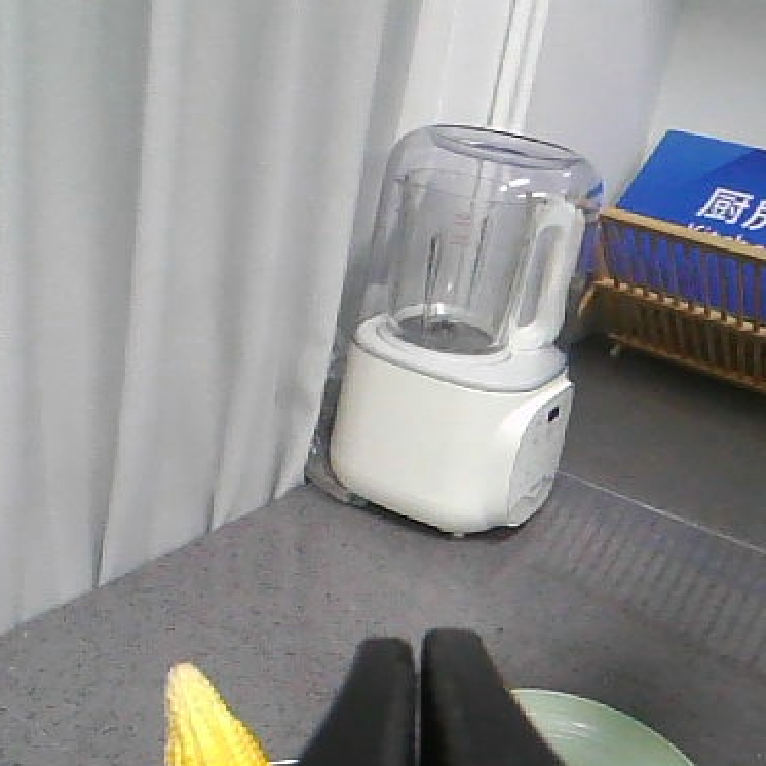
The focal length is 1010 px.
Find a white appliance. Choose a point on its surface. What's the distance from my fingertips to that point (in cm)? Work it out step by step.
Where the fingertips would meet: at (411, 705), depth ≈ 12.0 cm
White appliance: at (452, 403), depth ≈ 92.0 cm
Forward = object depth − fingertip depth = 92.0 − 12.0 = 80.0 cm
Right of the fingertips ≈ 3.9 cm
Down from the fingertips ≈ -7.4 cm
Total distance = √(forward² + right² + down²) = √(80.0² + 3.9² + (-7.4)²) = 80.4 cm
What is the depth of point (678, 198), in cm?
149.9
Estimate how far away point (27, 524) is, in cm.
74.6
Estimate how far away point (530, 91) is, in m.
1.126
